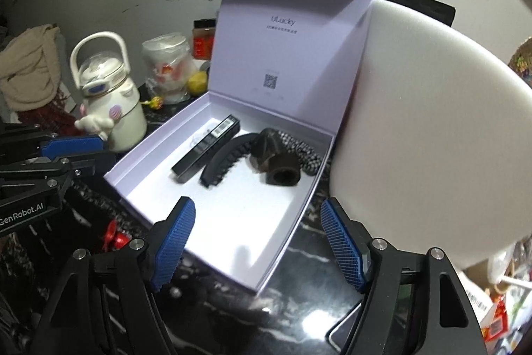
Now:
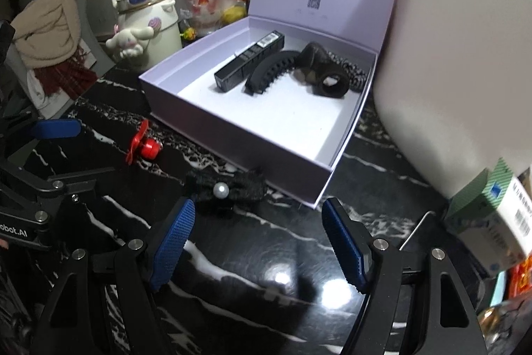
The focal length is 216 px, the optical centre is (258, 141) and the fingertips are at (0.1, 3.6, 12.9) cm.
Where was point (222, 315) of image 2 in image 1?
out of view
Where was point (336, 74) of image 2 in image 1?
[286, 169]
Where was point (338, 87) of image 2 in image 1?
[290, 176]
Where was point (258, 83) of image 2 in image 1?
[212, 177]
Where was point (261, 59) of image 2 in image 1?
[215, 150]
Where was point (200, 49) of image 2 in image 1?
[158, 138]
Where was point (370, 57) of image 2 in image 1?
[327, 139]
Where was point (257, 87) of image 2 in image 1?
[212, 180]
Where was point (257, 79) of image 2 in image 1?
[210, 175]
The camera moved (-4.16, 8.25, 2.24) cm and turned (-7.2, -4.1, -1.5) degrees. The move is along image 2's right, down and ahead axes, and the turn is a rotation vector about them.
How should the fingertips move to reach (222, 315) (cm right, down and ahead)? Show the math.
In image 1: out of view, so can't triangulate
Depth by eye ≈ 12.1 cm
Right of the camera ≈ -2.7 cm
Down from the camera ≈ 13.0 cm
Offset = (right, down, depth) - fingertips = (-2.7, 13.0, 12.1) - (0.1, 3.6, 12.9) = (-2.8, 9.4, -0.8) cm
Would the fingertips close on that exact spot? no
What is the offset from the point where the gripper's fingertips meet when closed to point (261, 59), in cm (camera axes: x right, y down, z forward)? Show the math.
In image 1: (215, 150)
Lens distortion: small
With the camera's turn undone = (215, 150) rotated by (7.2, 4.1, 1.5) degrees = (231, 122)
Shift in y = 122 - 59 = 63 px
Pixels from centre = 122 - 141 = -19 px
Depth = (focal length * move down - pixels from centre * move ahead) / shift = (216 * 8.25 - (-19) * 2.24) / 63 = (1782 - (-42.56)) / 63 = 1824.56 / 63 = 29.0 cm
Right of the camera ≈ 0.4 cm
Down from the camera ≈ -11.6 cm
Offset = (right, down, depth) - fingertips = (0.4, -11.6, 29.0) - (0.1, 3.6, 12.9) = (0.3, -15.2, 16.1) cm
Would the fingertips close on that exact spot? no
